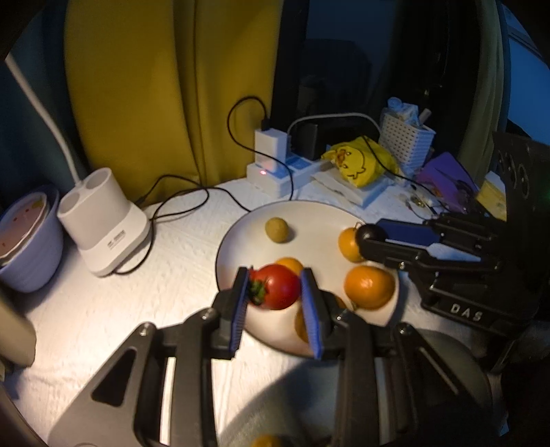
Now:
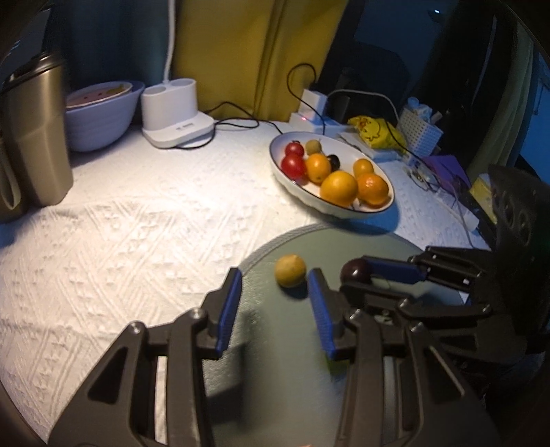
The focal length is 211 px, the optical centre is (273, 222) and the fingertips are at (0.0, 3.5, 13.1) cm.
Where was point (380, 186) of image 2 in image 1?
[382, 284]
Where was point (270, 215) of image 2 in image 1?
[236, 370]
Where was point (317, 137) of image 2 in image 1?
[283, 209]
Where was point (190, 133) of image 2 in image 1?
[124, 249]
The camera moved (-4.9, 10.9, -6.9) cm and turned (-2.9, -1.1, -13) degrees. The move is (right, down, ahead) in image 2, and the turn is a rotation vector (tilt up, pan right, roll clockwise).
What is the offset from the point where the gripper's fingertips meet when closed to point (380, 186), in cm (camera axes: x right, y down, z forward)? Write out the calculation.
Same point in image 1: (382, 284)
Lens distortion: too large to triangulate
Depth: about 22.7 cm
Right of the camera: about 12.8 cm
Down from the camera: about -4.3 cm
From the fingertips = (right, down, depth) - fingertips = (12.8, -4.3, 22.7) - (0.0, 3.5, 13.1) = (12.8, -7.8, 9.6) cm
Would closing now pinch that exact spot? no
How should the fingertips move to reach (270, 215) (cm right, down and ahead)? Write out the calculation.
Same point in image 1: (236, 370)
Lens distortion: too large to triangulate
Depth: about 21.1 cm
Right of the camera = (x - centre x) * depth / focal length = (270 - 273) * 21.1 / 211 = -0.3 cm
Down from the camera = (y - centre y) * depth / focal length = (215 - 222) * 21.1 / 211 = -0.7 cm
From the fingertips = (right, down, depth) - fingertips = (-0.3, -0.7, 21.1) - (0.0, 3.5, 13.1) = (-0.3, -4.2, 8.0) cm
Would closing now pinch that exact spot? no
